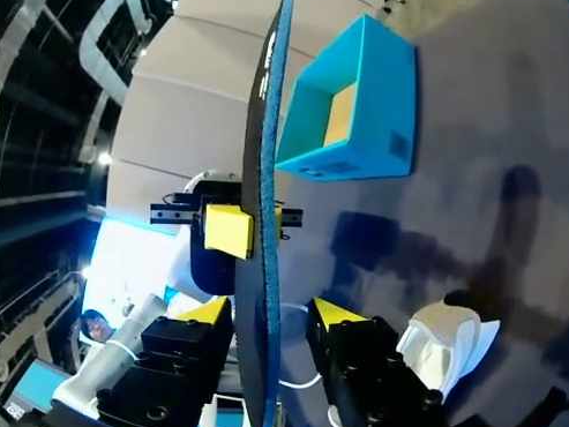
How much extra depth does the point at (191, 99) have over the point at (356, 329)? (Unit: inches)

~57.1 in

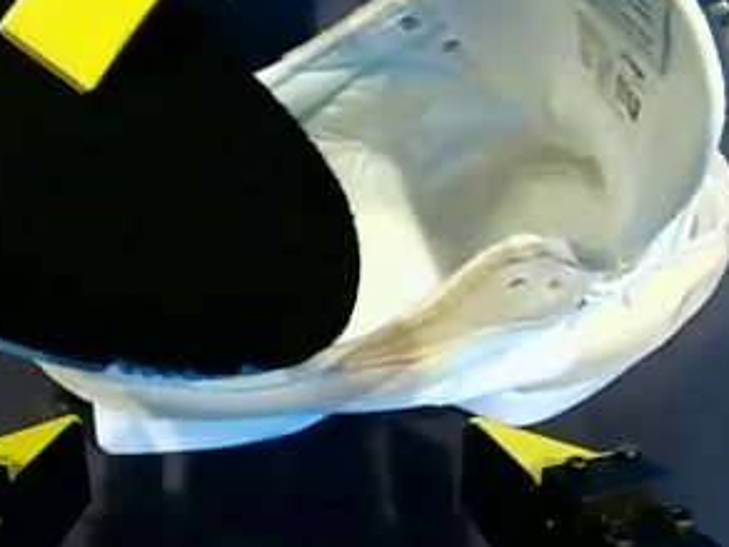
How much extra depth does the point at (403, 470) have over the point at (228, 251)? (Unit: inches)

~3.6 in

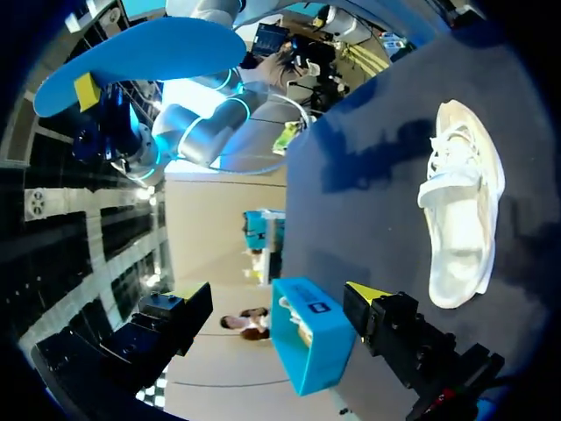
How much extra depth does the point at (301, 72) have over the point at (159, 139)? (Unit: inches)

~46.3 in

